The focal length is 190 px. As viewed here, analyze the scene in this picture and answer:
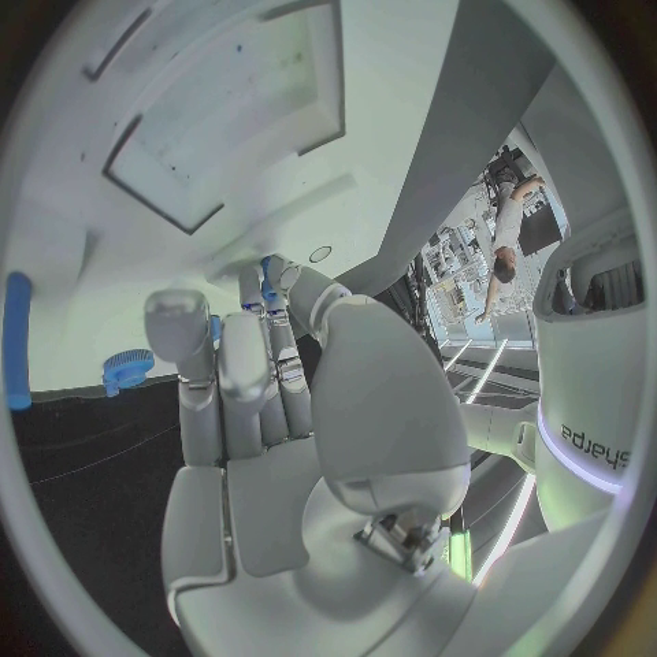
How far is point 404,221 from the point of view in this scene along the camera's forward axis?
19.6cm

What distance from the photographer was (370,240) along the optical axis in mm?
202

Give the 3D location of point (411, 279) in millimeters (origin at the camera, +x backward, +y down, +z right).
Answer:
(-730, -165, 383)

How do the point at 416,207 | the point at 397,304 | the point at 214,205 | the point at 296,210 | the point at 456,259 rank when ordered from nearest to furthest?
the point at 214,205 < the point at 296,210 < the point at 416,207 < the point at 397,304 < the point at 456,259

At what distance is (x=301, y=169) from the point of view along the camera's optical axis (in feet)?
0.254

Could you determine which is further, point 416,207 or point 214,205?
point 416,207

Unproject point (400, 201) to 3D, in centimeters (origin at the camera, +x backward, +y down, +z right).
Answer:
(-15.1, -9.6, 7.4)

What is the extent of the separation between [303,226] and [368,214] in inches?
2.62

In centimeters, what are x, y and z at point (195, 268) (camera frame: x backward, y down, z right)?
(-9.7, -2.9, -7.9)

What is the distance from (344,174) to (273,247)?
6.0cm

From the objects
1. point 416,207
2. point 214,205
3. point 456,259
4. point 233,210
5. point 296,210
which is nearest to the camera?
point 214,205

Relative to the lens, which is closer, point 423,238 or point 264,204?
point 264,204

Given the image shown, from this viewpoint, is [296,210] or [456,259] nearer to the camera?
[296,210]

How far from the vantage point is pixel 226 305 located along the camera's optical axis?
0.514 ft

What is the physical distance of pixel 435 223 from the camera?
0.255 meters

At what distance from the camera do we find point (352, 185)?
10.6cm

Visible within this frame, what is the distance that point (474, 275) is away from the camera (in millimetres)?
2495

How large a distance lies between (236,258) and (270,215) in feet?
0.113

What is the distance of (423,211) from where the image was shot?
195 millimetres

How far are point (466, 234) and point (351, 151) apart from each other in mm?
3529

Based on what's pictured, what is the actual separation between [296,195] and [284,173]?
0.055 feet

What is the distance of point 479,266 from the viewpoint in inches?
93.41

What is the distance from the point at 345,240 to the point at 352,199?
52 mm
